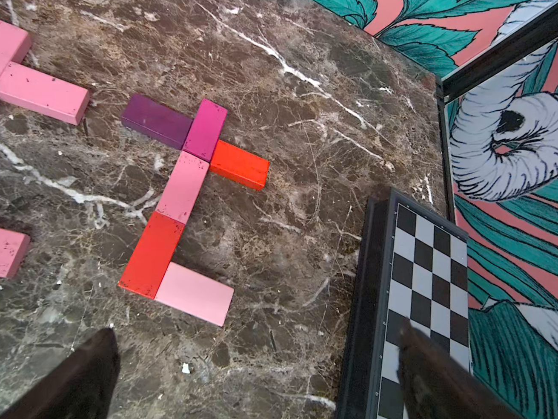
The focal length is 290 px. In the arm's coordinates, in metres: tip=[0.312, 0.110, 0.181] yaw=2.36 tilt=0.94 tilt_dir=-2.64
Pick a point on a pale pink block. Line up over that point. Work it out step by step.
Pale pink block: at (190, 292)
Spot straight below the gripper: (183, 325)
Offset right in the picture: about 0.001 m
Offset up in the picture: about 0.023 m
Picture right, in the arm's axes = (cos(yaw), sin(yaw)) = (cos(2.36), sin(2.36)) = (-0.710, 0.704)
Picture up, in the arm's axes = (-sin(yaw), cos(yaw)) = (-0.704, -0.710)
Move = offset right * picture right + offset up * picture up = 0.001 * (-0.710, 0.704) + 0.023 * (-0.704, -0.710) = (-0.017, -0.016) m
Target = tip + move = (0.312, 0.110) + (-0.017, -0.016) = (0.295, 0.094) m
Length of the move = sqrt((-0.017)^2 + (-0.016)^2) = 0.023 m
Lined up before the move (within 0.02 m)? 0.023 >= 0.02, so no
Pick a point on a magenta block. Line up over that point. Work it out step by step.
Magenta block: at (207, 125)
Spot straight below the gripper: (183, 325)
Offset right in the picture: about 0.002 m
Offset up in the picture: about 0.173 m
Picture right, in the arm's axes = (cos(yaw), sin(yaw)) = (cos(2.36), sin(2.36)) = (-0.710, 0.704)
Picture up, in the arm's axes = (-sin(yaw), cos(yaw)) = (-0.704, -0.710)
Move = offset right * picture right + offset up * picture up = 0.002 * (-0.710, 0.704) + 0.173 * (-0.704, -0.710) = (-0.123, -0.121) m
Target = tip + move = (0.312, 0.110) + (-0.123, -0.121) = (0.189, -0.011) m
Length of the move = sqrt((-0.123)^2 + (-0.121)^2) = 0.173 m
Lined up before the move (within 0.02 m)? 0.173 >= 0.02, so no
